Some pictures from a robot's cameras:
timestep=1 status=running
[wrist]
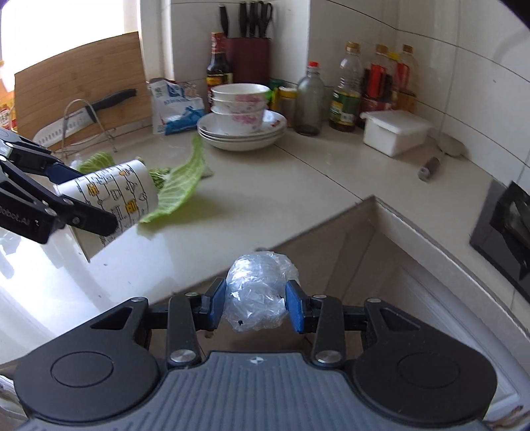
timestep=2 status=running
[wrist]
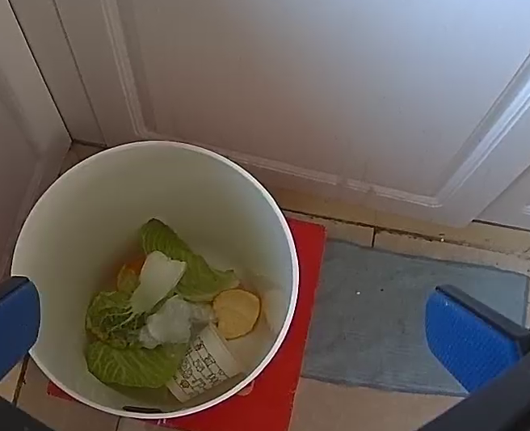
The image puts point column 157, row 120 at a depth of 0.817 metres.
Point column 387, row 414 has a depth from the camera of 0.924 metres.
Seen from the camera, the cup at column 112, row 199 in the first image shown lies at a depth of 0.165 metres.
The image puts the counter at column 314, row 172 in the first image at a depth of 0.411 metres.
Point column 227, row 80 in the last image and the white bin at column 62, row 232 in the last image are 0.258 metres apart.
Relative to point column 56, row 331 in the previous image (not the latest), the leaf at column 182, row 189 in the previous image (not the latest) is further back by 0.161 metres.
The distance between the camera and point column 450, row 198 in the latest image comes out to 0.847 metres.
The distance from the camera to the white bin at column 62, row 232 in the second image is 0.567 metres.
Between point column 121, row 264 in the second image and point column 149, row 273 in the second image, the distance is 0.067 metres.
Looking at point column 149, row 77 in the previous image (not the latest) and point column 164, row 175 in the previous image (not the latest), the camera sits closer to point column 164, row 175 in the previous image (not the latest).
